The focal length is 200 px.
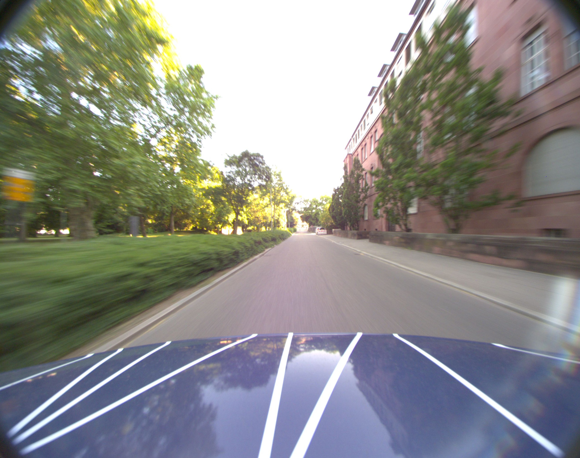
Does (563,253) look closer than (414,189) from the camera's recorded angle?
Yes

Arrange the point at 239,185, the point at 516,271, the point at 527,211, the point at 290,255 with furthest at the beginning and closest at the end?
the point at 239,185 > the point at 290,255 > the point at 527,211 > the point at 516,271

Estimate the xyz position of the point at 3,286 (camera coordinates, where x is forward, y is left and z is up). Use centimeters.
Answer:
(263, 372, -71)

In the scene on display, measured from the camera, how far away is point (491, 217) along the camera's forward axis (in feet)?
33.3

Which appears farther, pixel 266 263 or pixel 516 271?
pixel 266 263

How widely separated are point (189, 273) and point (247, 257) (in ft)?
18.0

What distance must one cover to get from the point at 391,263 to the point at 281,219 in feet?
196

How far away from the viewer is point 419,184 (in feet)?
34.1

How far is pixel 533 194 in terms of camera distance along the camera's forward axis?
8544 millimetres

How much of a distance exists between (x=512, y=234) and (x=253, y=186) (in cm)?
1532

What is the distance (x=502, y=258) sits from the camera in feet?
21.7

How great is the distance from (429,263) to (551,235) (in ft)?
15.4

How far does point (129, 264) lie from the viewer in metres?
4.28

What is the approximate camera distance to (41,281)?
3065 mm

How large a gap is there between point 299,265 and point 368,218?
2219 cm

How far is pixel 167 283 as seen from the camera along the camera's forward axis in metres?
4.73

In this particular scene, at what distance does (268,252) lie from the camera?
1539 centimetres

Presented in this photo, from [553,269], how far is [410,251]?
6741 millimetres

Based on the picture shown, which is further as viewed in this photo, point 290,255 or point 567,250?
point 290,255

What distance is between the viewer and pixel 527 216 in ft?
28.0

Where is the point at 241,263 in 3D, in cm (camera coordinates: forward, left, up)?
(988, 241, -159)

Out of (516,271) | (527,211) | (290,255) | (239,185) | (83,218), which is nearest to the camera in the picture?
(516,271)

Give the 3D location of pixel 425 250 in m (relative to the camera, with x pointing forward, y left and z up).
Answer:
(10.68, -7.07, -1.02)
